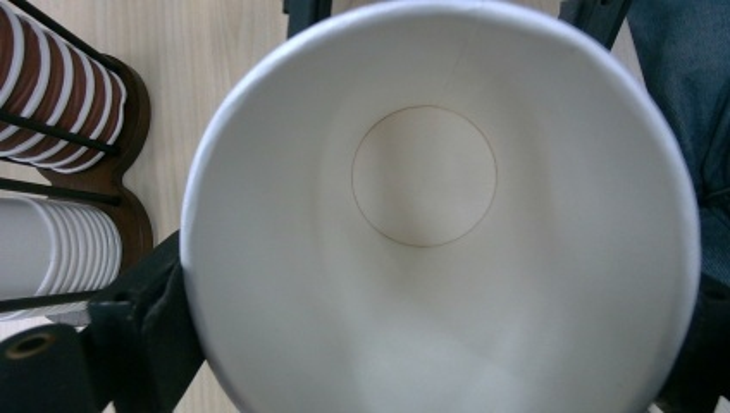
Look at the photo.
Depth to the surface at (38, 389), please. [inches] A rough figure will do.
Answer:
2 in or so.
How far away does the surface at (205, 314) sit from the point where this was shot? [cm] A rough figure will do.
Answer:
About 7 cm from the camera.
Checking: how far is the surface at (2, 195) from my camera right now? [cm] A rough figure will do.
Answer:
Around 27 cm.
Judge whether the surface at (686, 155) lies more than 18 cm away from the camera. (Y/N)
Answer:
Y
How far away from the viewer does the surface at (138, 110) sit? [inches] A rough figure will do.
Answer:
It's roughly 11 in from the lens.
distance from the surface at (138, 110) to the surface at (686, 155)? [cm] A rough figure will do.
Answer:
Straight line: 41 cm.
